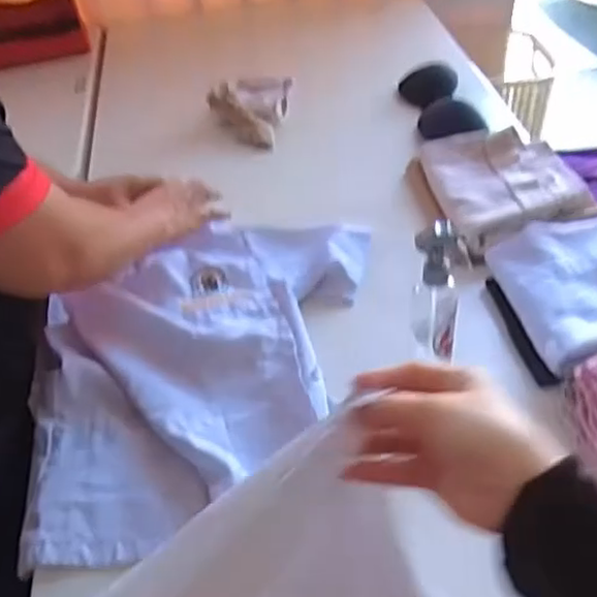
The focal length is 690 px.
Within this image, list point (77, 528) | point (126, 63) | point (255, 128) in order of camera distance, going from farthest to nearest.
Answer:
1. point (126, 63)
2. point (255, 128)
3. point (77, 528)

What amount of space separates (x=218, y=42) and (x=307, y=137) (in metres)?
0.720

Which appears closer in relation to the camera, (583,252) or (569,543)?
(569,543)

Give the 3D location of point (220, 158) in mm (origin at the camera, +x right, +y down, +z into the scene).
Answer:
(-135, -243, 1215)

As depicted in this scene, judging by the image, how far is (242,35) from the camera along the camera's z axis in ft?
5.982

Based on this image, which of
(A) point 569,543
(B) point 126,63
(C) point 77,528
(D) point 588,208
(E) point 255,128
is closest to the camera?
(A) point 569,543

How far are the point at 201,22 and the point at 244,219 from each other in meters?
0.820

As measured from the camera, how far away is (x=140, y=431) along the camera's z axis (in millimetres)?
757

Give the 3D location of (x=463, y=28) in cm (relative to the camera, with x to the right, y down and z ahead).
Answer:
(43.8, -71.6, 183.8)

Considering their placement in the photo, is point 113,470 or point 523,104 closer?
point 113,470

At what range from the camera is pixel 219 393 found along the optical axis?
0.790m

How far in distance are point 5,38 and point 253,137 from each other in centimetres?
57.3

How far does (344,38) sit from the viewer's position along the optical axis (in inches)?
72.30

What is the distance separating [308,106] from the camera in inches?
50.79

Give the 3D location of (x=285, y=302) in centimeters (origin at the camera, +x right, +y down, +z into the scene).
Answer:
(-1.6, 0.5, 87.9)

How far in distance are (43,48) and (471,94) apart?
2.884ft

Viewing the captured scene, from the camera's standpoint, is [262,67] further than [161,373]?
Yes

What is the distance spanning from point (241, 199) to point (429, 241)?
60.0 cm

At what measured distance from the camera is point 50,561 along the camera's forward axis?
2.141ft

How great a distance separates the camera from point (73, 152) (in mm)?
1241

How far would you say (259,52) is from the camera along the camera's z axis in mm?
1848

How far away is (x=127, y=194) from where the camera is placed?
0.933m

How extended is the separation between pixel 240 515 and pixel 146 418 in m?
0.402
